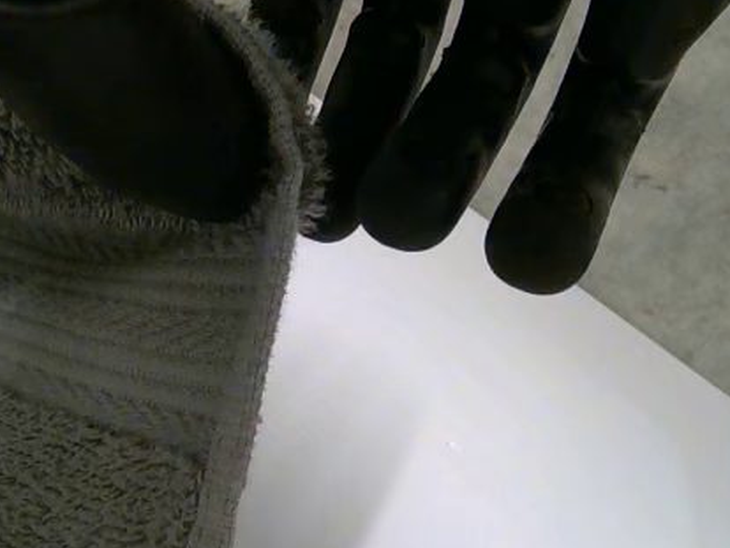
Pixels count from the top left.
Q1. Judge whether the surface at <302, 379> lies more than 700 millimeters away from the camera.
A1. No.

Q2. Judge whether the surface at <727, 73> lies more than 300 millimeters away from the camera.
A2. Yes.

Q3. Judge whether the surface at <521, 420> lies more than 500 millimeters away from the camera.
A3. No.

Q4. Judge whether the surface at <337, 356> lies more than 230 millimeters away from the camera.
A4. Yes.

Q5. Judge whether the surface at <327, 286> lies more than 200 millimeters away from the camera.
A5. Yes.

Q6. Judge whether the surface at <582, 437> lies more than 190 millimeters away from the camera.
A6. Yes.

